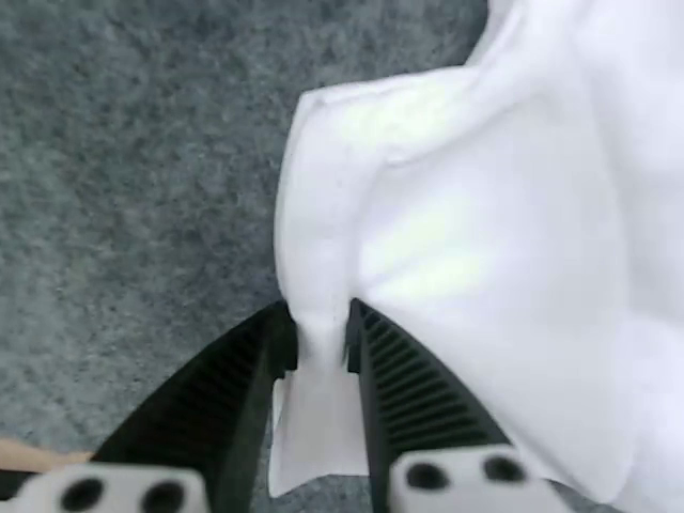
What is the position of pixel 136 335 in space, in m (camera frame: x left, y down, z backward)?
(0.053, 0.023, -0.129)

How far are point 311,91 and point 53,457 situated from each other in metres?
0.136

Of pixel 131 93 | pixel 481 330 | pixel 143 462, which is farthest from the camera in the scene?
pixel 481 330

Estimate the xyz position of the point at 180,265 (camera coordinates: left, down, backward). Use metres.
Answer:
(0.038, 0.004, -0.120)

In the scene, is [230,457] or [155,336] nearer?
[230,457]

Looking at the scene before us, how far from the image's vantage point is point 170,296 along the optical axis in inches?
4.87

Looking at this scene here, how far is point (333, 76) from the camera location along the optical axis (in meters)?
0.099

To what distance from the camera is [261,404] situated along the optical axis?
0.107m

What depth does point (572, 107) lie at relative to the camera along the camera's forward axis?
10.4cm

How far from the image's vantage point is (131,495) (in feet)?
0.229

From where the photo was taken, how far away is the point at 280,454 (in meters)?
0.145

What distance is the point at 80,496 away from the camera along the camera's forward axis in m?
0.071

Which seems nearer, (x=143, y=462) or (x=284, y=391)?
(x=143, y=462)

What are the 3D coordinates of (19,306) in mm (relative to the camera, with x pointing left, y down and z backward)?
(82, 15, -127)

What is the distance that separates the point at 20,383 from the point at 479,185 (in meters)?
0.136

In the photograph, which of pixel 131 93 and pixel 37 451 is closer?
pixel 131 93

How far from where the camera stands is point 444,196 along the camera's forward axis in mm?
113

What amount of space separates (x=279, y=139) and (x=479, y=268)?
0.193 feet

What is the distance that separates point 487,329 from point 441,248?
28 millimetres

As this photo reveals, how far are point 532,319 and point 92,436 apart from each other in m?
0.132

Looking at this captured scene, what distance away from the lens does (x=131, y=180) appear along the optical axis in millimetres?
110

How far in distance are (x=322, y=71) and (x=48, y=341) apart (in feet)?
0.334

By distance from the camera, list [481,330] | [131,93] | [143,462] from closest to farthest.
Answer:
[143,462] → [131,93] → [481,330]
